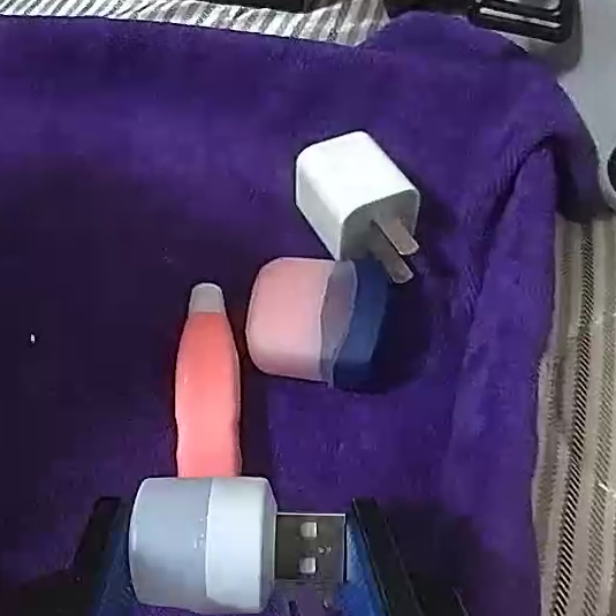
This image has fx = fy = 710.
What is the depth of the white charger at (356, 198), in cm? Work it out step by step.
Physical span ≈ 4.7 cm
Opposite edges: (319, 143), (410, 277)
Span in the image = √((410 - 319)² + (277 - 143)²) = 162 px
Distance = focal length × physical span / span in the image = 710 × 4.7 / 162 = 20.6 cm
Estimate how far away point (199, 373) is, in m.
0.178
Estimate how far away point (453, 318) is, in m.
0.194
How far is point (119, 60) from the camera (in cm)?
24.3
